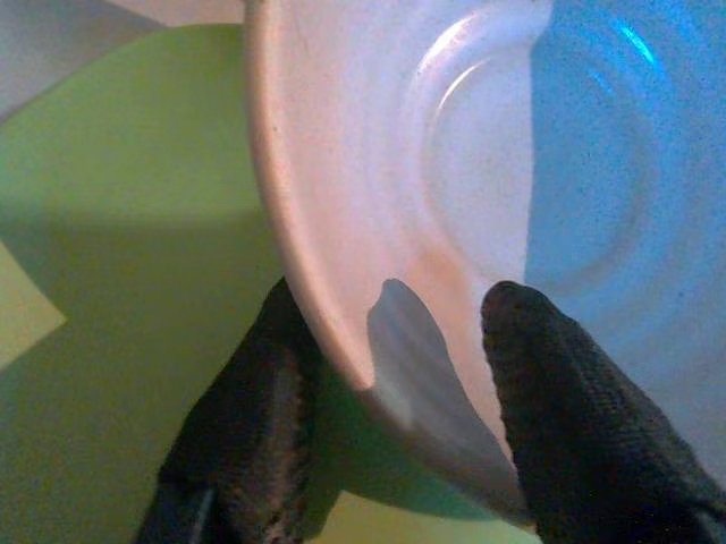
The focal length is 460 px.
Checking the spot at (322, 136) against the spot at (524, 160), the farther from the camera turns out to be the spot at (524, 160).
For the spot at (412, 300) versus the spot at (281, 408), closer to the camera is the spot at (281, 408).
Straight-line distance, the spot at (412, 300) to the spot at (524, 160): 6.0 cm.
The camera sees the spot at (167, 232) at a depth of 11.0 cm.
